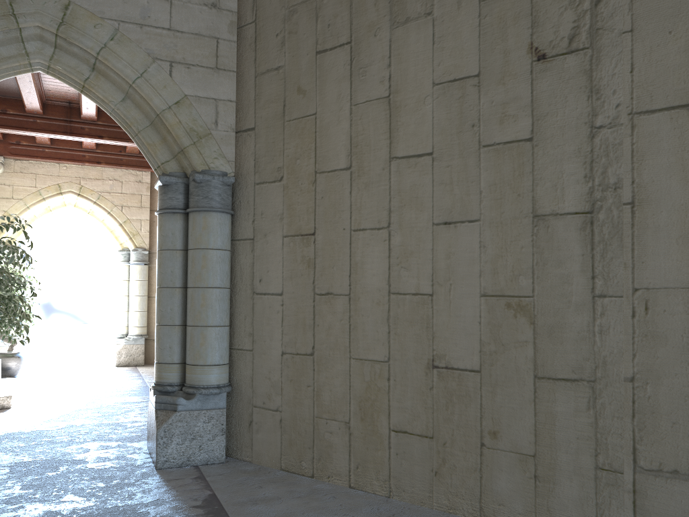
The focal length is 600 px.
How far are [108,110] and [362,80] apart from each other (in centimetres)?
159

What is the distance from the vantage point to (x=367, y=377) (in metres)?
3.09

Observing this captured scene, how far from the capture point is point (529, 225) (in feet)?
8.44

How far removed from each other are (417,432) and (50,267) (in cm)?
910

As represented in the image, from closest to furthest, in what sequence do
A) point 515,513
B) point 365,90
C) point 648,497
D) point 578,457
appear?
1. point 648,497
2. point 578,457
3. point 515,513
4. point 365,90

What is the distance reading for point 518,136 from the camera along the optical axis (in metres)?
2.61

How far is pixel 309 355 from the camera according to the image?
131 inches

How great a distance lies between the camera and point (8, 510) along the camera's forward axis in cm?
274

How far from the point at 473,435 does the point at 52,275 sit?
9.35 m

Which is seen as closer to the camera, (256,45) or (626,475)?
(626,475)

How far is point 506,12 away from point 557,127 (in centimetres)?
60

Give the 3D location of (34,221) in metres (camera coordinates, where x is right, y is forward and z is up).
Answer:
(-4.45, 8.56, 0.93)

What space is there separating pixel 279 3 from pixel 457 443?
2713 millimetres

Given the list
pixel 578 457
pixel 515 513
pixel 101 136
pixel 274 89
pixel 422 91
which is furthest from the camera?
pixel 101 136

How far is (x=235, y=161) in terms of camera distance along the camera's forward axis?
3.77m

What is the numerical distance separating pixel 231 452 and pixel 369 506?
119 cm

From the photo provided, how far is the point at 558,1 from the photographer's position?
2.52 metres

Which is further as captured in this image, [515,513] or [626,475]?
[515,513]

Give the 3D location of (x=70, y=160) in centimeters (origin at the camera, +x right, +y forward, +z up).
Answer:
(-391, 849, 179)

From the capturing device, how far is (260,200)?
3622 millimetres

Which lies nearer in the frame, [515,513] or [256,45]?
[515,513]

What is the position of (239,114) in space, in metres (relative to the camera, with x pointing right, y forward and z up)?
(-0.66, 3.76, 1.09)

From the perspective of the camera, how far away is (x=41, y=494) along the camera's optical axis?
298 cm
